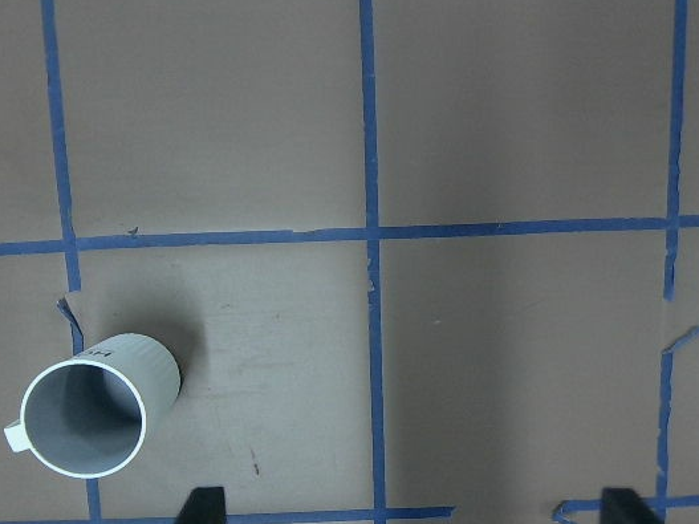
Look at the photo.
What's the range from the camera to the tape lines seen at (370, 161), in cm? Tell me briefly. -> Close to 47.9 centimeters.
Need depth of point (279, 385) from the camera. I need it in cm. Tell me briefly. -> About 49.8 centimeters.
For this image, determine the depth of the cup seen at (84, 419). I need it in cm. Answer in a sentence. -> It's roughly 46.8 centimeters from the lens.
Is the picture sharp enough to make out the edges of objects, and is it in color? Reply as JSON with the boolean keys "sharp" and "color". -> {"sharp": true, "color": true}
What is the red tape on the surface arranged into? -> The tape is blue, arranged in a grid.
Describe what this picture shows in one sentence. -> A white cup lies on its side on a grayish-brown surface marked with a grid of blue tape, with two dark gripper tips at the bottom edge.
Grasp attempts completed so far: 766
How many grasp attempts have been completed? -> 766 grasp attempts
